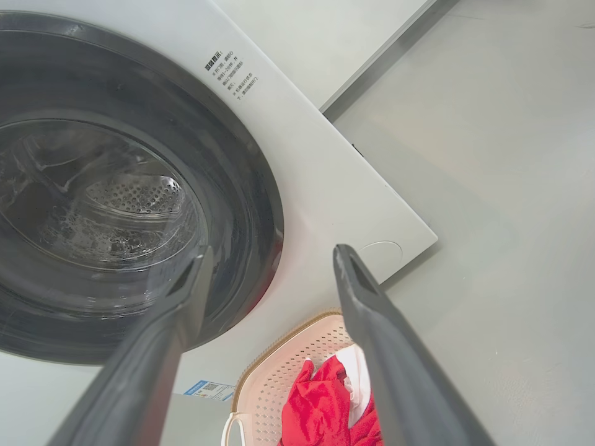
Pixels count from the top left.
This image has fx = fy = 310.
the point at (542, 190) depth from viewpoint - 0.496 m.
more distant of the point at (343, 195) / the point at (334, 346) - The point at (334, 346).
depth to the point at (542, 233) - 0.462 m.
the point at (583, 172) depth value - 0.467 m.
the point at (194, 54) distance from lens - 0.313 m.
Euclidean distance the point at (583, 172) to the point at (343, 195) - 0.362 m.
